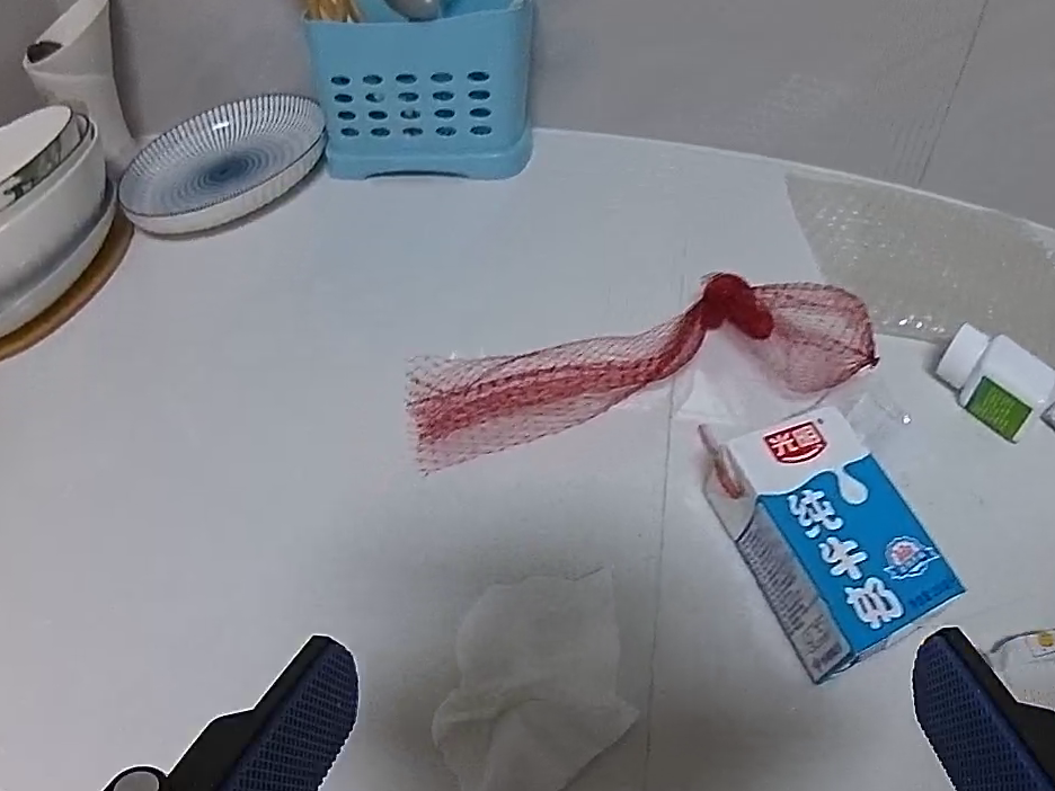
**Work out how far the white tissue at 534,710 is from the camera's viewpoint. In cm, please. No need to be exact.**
26

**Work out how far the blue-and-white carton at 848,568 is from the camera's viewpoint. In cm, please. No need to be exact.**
27

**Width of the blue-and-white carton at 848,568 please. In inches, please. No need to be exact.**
3

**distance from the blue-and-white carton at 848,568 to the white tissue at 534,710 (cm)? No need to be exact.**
14

